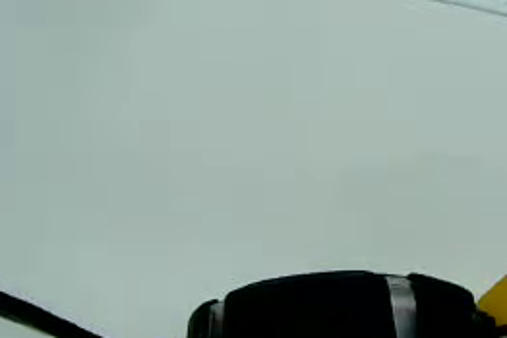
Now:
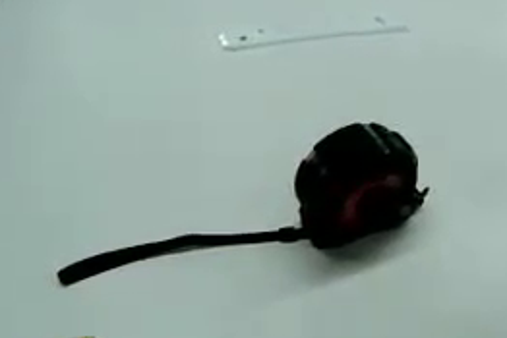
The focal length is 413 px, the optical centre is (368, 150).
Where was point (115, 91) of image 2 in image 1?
[102, 3]
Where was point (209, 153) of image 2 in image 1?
[155, 151]
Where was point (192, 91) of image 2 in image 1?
[198, 30]
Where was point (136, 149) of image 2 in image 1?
[63, 105]
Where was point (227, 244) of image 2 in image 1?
out of view
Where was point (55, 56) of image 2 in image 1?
out of view
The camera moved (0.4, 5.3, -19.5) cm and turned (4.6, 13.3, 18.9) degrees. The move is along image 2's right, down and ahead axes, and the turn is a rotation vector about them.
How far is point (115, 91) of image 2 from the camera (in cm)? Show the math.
Match in image 1: (102, 3)
Lens distortion: too large to triangulate
Estimated depth: about 40.0 cm
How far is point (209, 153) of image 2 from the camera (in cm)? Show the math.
Match in image 1: (155, 151)
Lens distortion: too large to triangulate
Estimated depth: about 35.3 cm
